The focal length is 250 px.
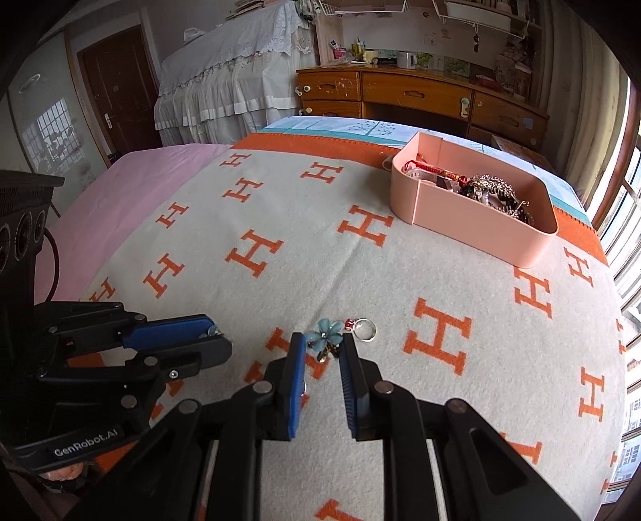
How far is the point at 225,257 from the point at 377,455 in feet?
0.683

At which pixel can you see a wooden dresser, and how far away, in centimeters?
(417, 94), 77.2 centimeters

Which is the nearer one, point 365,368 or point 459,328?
point 365,368

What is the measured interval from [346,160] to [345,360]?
11.45 inches

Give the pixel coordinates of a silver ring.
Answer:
[365, 330]

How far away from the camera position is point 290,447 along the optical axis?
0.398ft

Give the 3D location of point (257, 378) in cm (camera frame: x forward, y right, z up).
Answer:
(15.1, -4.3, -6.9)

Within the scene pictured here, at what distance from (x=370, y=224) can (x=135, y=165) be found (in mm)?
1374

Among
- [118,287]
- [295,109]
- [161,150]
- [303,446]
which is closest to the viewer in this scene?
[303,446]

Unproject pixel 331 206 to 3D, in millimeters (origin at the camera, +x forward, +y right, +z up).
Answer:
(252, 11, 73)

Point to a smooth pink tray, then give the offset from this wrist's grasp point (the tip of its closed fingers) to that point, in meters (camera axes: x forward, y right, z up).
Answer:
(481, 225), offset (0.047, 0.137, 0.081)

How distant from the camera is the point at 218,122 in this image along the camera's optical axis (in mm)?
1252

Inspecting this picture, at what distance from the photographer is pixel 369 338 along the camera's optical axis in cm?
16.0

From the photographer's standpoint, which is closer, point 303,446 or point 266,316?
point 303,446

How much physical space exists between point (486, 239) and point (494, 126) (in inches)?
37.29

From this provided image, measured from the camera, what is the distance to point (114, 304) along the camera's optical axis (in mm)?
121

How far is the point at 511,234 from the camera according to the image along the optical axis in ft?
0.529

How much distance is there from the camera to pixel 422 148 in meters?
0.272

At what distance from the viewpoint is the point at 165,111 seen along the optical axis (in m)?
1.416

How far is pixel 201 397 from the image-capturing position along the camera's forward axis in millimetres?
144
